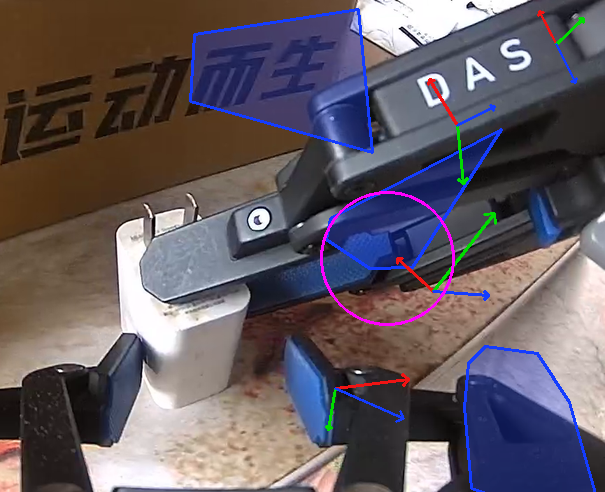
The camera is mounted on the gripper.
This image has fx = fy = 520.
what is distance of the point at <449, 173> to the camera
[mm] roughly 91 millimetres
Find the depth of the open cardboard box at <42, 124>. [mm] roughly 170 millimetres
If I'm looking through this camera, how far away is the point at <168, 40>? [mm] roughly 182 millimetres
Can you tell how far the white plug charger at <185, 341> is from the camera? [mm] roughly 135 millimetres
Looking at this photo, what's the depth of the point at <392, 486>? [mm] roughly 67 millimetres
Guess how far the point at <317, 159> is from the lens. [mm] roughly 91 millimetres
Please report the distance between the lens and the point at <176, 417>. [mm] roughly 164 millimetres
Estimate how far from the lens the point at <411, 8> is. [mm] roughly 569 millimetres
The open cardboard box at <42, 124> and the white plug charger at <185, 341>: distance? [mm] roughly 101 millimetres
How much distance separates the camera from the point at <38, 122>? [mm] roughly 168 millimetres
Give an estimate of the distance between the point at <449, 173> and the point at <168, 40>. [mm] roughly 135 millimetres
